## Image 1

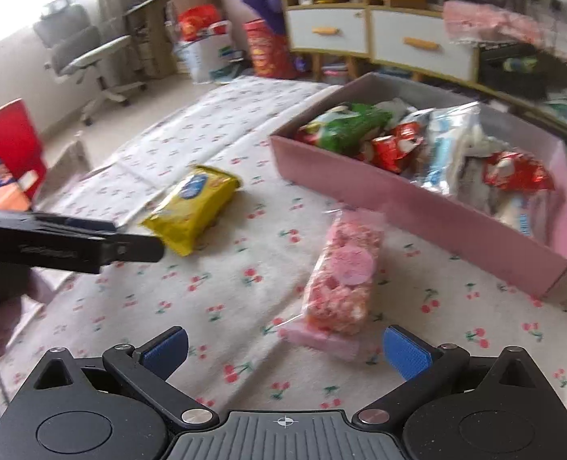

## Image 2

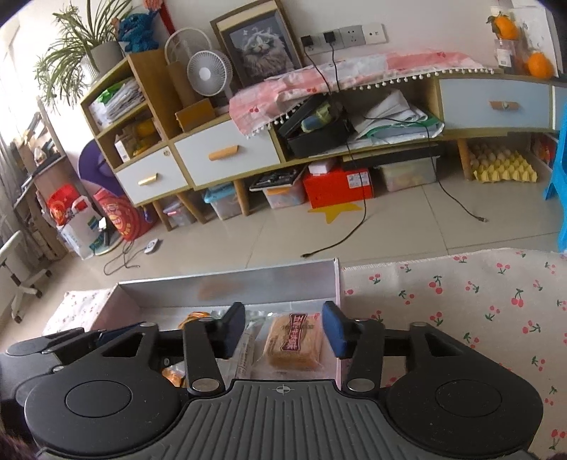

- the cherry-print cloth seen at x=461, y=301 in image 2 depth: 6.8 inches
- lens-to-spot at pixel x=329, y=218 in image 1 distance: 9.2 inches
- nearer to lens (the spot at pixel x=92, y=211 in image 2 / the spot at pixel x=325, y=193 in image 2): The spot at pixel x=325, y=193 in image 2
